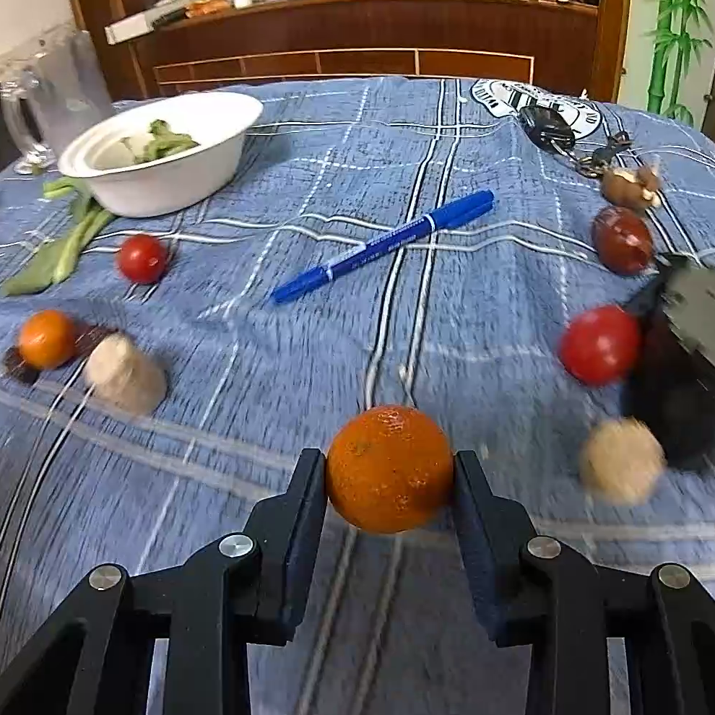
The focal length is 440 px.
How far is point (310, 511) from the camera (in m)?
0.094
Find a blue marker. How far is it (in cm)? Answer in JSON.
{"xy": [461, 211], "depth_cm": 23.7}
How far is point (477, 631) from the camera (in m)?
0.110
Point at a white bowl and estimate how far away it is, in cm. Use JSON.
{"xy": [167, 185], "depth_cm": 24.3}
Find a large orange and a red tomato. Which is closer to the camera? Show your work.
Large orange: pixel (388, 461), depth ≈ 10.7 cm
Red tomato: pixel (601, 341), depth ≈ 15.0 cm
Depths: 10.7 < 15.0
Answer: large orange
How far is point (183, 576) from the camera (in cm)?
6.7
